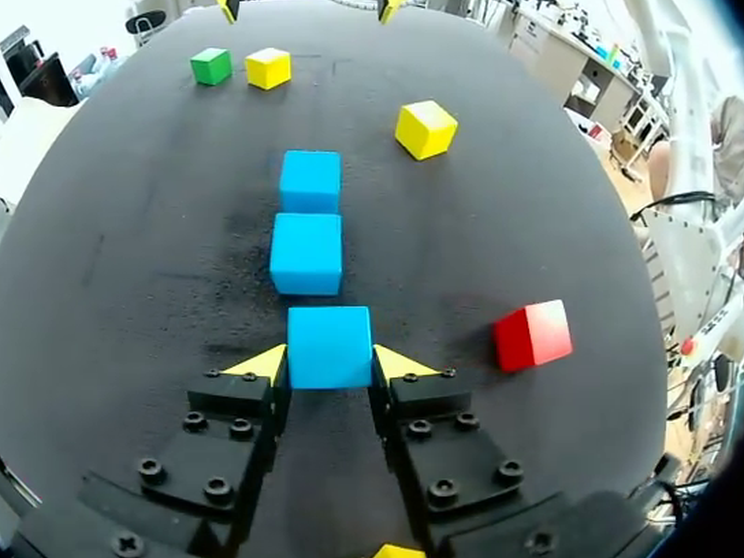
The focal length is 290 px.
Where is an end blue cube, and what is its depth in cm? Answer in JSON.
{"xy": [330, 343], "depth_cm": 9.8}
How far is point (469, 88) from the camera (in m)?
0.268
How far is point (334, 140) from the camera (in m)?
0.204
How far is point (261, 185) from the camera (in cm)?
18.1
